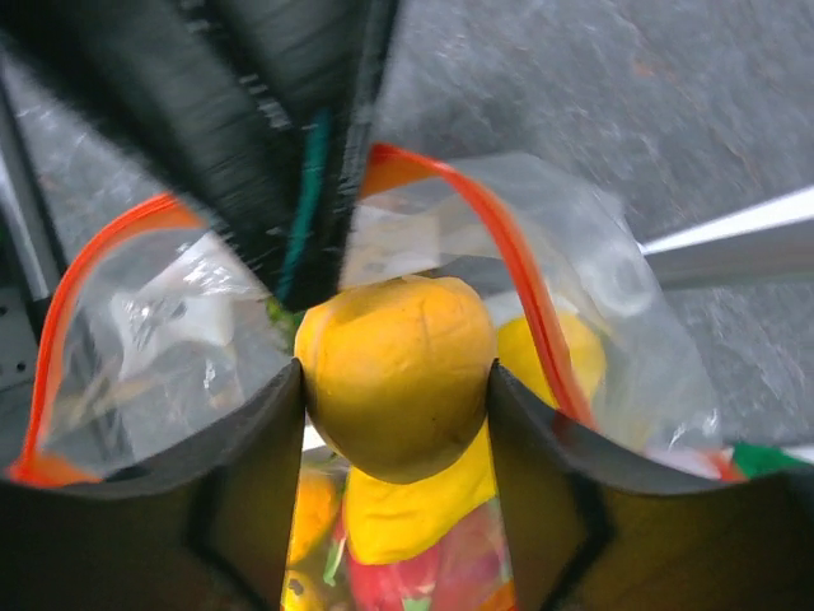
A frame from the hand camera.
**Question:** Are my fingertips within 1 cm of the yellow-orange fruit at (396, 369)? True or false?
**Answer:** False.

